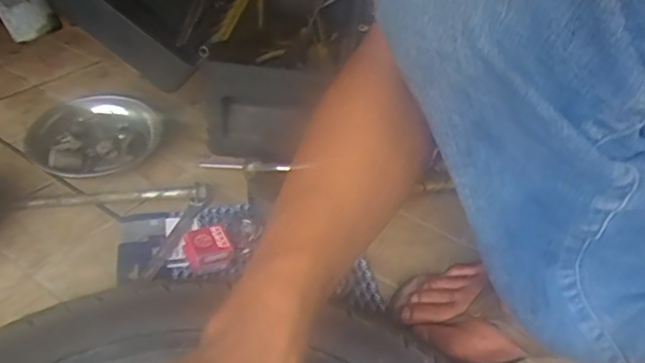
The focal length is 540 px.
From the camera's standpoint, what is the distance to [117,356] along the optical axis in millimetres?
375

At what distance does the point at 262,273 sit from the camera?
284 millimetres

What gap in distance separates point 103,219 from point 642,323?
49.9cm

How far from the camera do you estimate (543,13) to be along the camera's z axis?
0.606 ft

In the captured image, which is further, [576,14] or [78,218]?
[78,218]

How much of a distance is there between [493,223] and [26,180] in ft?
1.67

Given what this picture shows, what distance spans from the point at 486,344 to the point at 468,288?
0.192ft

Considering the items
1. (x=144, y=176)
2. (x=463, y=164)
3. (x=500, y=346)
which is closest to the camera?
(x=463, y=164)

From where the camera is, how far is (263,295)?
0.27 metres

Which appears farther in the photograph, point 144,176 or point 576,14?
point 144,176

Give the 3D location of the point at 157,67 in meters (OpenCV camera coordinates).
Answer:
(-0.192, -0.133, 0.636)

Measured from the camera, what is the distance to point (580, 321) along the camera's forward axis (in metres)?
0.39

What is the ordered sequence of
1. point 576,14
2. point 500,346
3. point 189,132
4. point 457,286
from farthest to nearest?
point 189,132 > point 457,286 > point 500,346 > point 576,14

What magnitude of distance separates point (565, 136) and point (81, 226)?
495mm

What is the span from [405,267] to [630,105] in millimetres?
375

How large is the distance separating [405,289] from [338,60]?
1.156 feet

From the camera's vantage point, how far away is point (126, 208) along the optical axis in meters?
0.59

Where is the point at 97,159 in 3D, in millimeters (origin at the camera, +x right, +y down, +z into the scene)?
(-256, -25, 620)

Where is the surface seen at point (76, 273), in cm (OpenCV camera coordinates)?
(-23.2, 8.7, 51.2)

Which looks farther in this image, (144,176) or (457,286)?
(144,176)

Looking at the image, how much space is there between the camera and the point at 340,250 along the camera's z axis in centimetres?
30.4

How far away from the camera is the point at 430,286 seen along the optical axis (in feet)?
1.65

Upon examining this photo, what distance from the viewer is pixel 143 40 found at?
59.7 centimetres
